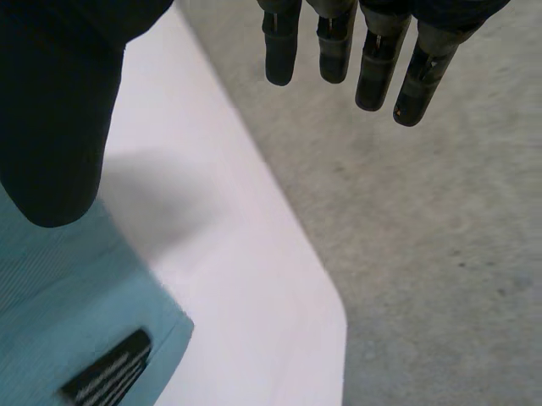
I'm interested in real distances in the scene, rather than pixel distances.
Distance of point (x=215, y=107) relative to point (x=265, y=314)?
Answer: 30.3 cm
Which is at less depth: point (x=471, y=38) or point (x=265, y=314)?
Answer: point (x=265, y=314)
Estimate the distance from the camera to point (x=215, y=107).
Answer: 49.1 cm
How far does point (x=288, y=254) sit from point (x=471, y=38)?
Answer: 39.1 cm
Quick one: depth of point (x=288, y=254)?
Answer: 48.1 cm
